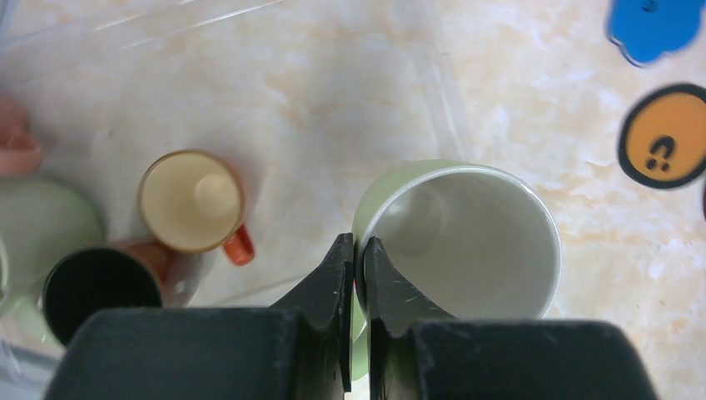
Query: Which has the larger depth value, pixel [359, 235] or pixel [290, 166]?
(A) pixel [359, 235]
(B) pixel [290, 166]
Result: B
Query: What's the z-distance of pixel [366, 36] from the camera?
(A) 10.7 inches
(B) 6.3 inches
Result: A
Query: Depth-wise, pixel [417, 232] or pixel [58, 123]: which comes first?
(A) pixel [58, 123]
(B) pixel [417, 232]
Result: B
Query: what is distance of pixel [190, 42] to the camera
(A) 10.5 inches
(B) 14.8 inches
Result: A
